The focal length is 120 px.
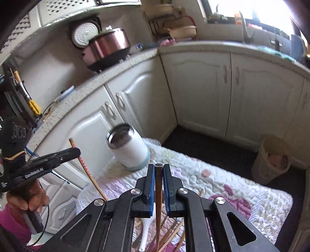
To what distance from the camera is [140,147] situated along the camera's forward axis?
33.9cm

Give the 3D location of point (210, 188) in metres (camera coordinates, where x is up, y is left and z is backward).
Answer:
(-0.128, -0.138, -0.264)

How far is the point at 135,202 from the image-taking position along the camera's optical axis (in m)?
0.07

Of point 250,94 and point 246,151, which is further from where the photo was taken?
point 246,151

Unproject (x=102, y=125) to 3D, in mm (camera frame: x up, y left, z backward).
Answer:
(58, 259, -537)

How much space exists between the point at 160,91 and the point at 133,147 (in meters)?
0.59

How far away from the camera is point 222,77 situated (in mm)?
538

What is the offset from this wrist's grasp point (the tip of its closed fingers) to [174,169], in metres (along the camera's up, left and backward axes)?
(-0.054, -0.051, -0.203)

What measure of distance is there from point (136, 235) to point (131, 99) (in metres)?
0.62

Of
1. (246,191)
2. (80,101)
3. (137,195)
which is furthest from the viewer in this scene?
(80,101)

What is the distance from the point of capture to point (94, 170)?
1.850 feet

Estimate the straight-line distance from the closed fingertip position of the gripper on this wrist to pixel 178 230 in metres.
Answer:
0.21

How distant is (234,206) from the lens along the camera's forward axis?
0.21 metres

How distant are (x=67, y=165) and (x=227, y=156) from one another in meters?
1.04

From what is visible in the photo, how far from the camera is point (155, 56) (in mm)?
641

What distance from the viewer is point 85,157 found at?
505mm

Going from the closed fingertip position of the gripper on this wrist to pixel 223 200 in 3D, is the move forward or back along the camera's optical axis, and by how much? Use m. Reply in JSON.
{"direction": "back", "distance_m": 0.065}

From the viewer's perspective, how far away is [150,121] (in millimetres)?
809

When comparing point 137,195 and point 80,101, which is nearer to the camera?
point 137,195

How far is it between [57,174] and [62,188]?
0.08 m

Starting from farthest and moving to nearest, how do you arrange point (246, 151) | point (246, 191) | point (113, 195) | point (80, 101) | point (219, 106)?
point (246, 151)
point (219, 106)
point (80, 101)
point (113, 195)
point (246, 191)

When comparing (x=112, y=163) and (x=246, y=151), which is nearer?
(x=112, y=163)

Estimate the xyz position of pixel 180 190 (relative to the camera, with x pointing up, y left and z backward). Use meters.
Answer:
(-0.039, -0.018, -0.080)

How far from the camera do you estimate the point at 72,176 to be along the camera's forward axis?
0.46 metres

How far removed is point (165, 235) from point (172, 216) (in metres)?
0.23

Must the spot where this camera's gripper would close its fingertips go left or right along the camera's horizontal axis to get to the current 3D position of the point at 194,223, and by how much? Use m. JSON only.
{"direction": "right", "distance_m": 0.020}

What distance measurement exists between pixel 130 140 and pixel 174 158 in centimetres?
14.2
